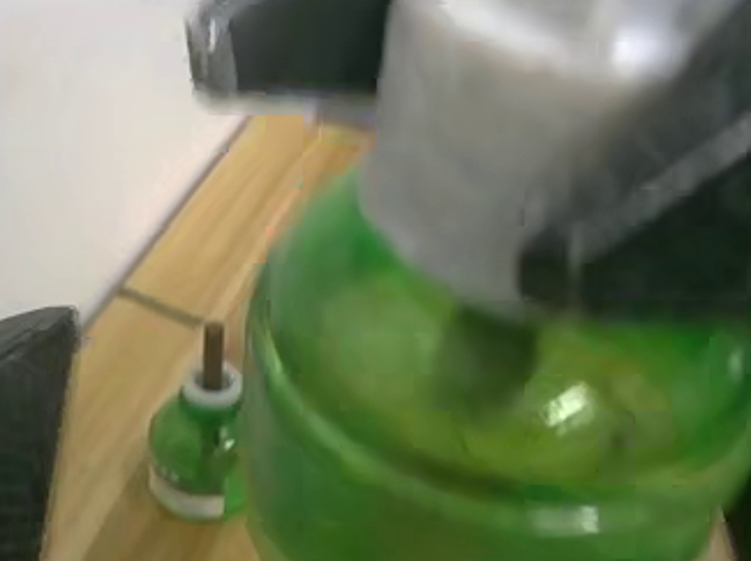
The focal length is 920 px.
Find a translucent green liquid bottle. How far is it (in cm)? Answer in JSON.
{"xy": [484, 495], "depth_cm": 7.1}
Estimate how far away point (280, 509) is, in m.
0.08
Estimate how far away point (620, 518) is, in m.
0.07
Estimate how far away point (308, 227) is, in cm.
8.1
